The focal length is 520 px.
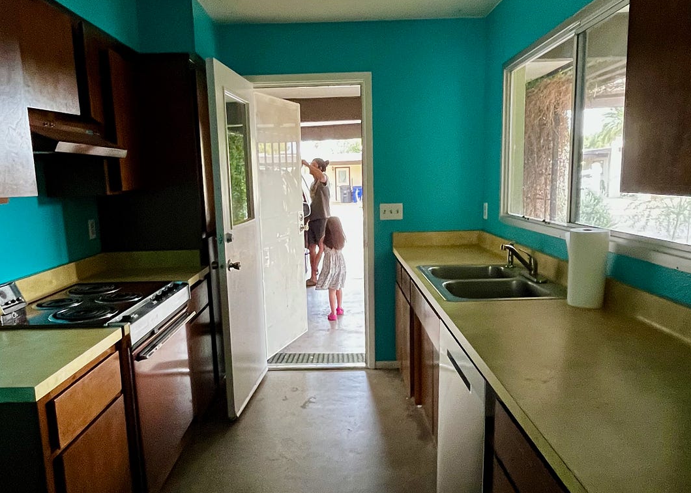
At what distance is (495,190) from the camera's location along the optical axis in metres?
3.34

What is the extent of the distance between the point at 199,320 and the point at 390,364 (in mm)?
1557

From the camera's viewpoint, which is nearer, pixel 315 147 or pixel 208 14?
pixel 208 14

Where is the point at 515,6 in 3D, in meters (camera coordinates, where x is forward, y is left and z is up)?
(2.95, -0.93, 1.31)

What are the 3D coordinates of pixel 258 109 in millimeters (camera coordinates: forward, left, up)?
(3542, 593, 927)

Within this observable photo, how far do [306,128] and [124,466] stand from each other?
19.6ft

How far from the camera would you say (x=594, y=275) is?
1.83m

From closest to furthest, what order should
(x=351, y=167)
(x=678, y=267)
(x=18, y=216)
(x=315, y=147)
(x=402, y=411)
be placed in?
(x=678, y=267) < (x=18, y=216) < (x=402, y=411) < (x=315, y=147) < (x=351, y=167)

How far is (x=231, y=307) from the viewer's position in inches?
110

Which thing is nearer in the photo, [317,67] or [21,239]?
[21,239]

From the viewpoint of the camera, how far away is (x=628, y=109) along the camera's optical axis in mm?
1158

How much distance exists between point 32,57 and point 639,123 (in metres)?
1.92

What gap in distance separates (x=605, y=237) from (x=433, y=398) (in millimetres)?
1097

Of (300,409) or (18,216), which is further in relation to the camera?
(300,409)

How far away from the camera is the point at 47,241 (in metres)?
2.38

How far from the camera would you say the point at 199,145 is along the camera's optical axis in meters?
2.91

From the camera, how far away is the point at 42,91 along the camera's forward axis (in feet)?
6.22

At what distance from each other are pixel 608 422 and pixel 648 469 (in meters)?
0.16

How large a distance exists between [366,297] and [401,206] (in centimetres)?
70

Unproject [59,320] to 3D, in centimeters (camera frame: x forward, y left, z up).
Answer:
(179, 102, -26)

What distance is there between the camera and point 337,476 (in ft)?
7.68

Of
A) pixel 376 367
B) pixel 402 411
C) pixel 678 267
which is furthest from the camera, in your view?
pixel 376 367

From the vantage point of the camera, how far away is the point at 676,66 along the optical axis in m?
0.99
